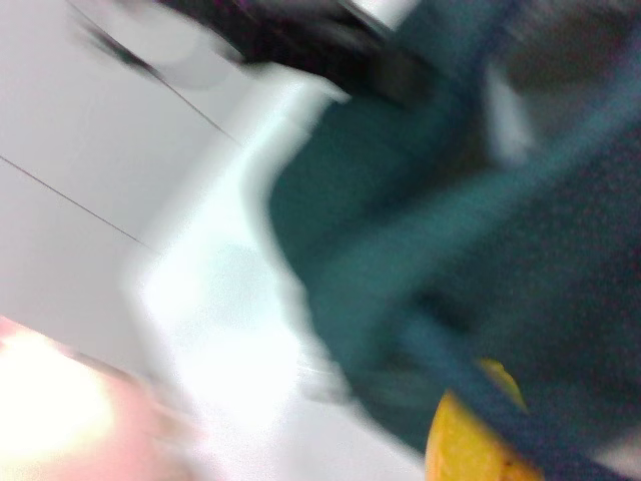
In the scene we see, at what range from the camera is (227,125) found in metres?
1.185

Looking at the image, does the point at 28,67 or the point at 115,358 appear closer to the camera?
the point at 28,67

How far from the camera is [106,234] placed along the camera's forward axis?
1.176 meters

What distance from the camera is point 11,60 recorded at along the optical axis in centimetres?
101.0

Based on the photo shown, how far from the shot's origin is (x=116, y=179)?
3.759 ft

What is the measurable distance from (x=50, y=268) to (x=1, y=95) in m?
0.325

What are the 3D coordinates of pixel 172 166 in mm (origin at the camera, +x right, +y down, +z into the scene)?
(-298, -146, 1176)

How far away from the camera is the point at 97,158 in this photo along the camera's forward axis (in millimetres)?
1119

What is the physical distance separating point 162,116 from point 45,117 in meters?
0.197

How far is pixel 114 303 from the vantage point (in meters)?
1.229

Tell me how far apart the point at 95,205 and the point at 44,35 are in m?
0.307

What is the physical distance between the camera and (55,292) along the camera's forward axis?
1.179 metres

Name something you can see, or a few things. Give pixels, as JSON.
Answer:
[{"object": "banana", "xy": [470, 441]}, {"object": "bag", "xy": [481, 250]}]

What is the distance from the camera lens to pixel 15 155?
1.065 m

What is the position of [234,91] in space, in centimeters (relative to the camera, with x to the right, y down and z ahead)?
(-17.7, -28.9, 116.5)

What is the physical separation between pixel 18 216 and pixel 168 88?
1.170 ft
